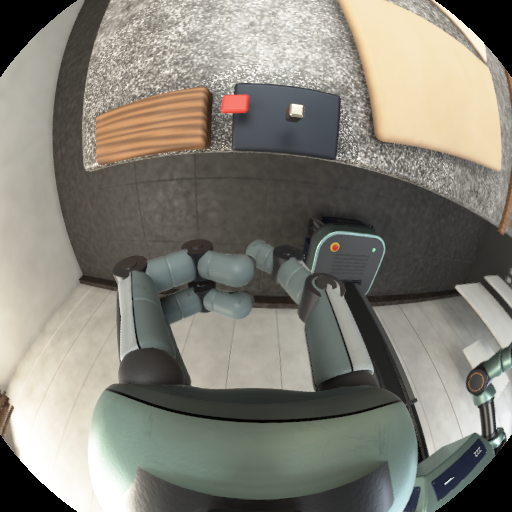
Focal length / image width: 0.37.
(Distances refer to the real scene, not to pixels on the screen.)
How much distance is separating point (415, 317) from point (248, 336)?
142.1cm

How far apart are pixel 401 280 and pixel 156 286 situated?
5.798ft

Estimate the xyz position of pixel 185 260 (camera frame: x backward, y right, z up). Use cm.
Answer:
(-8.1, -3.2, -0.2)

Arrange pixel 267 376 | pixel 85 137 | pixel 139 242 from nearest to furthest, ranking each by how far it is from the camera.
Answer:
pixel 85 137 < pixel 267 376 < pixel 139 242

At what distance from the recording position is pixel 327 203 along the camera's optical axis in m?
0.990

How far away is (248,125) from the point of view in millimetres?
179

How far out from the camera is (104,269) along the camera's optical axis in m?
1.276

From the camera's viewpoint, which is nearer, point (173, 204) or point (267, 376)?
point (267, 376)

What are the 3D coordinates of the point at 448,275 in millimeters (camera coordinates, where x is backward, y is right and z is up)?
(-1246, 2056, -208)

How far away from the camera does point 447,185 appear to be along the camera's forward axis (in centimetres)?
22.3

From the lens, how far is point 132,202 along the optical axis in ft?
3.260

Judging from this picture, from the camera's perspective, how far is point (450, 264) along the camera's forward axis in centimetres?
117.7

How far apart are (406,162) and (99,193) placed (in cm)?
156.1

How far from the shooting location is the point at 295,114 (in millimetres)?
128

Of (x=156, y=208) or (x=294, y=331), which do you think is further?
(x=294, y=331)

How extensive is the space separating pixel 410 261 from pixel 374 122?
148.4 cm

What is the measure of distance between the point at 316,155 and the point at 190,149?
0.540 feet

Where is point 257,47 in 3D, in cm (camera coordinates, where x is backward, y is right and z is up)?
(-14.7, 0.2, 29.4)

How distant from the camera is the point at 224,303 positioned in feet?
0.303

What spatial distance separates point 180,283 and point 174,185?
105.4 centimetres

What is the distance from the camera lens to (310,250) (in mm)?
962

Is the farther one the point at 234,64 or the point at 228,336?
the point at 228,336

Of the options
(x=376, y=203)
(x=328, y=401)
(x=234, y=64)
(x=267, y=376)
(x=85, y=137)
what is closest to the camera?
(x=328, y=401)
